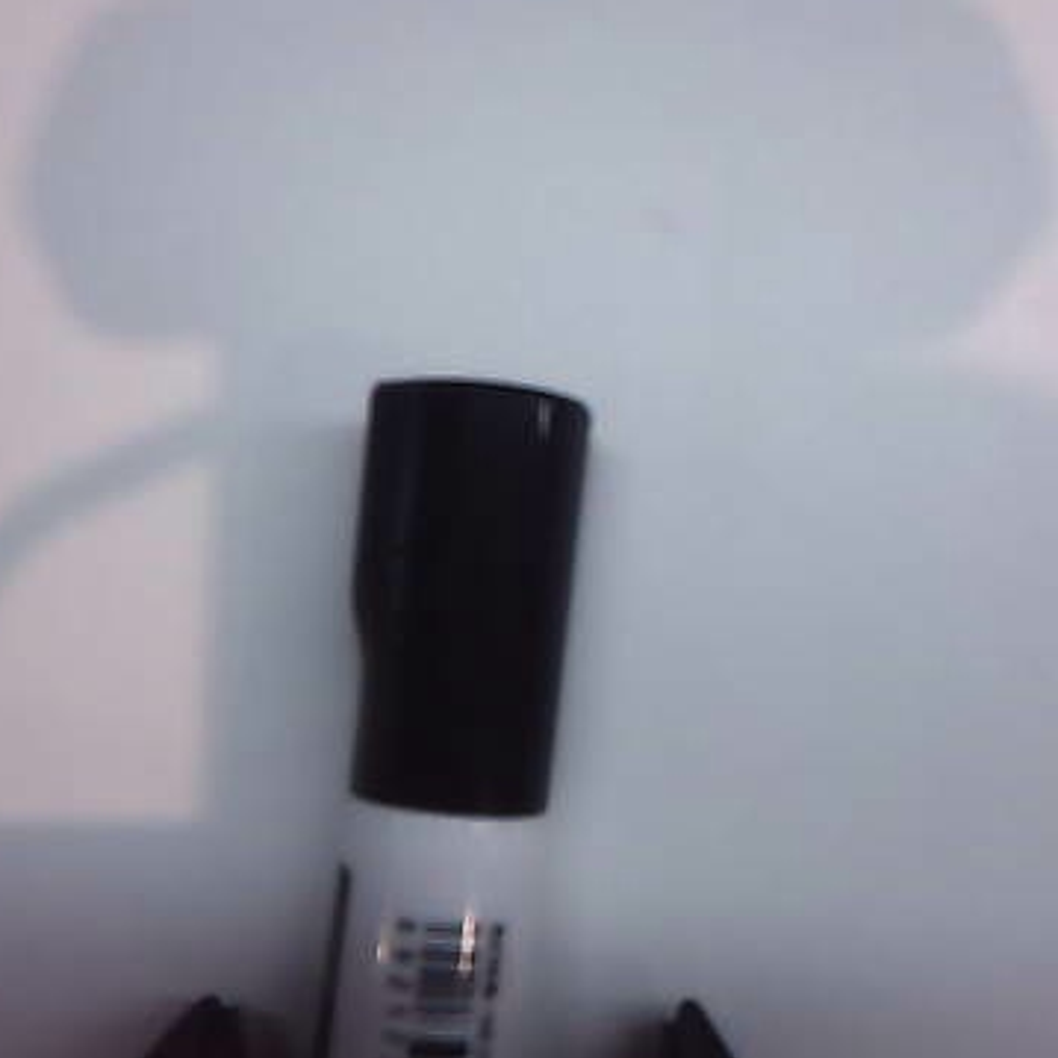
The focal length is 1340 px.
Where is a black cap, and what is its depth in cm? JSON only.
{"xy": [473, 464], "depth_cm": 9.5}
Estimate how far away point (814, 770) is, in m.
0.109
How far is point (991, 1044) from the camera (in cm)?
10.8
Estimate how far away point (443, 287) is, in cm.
11.2
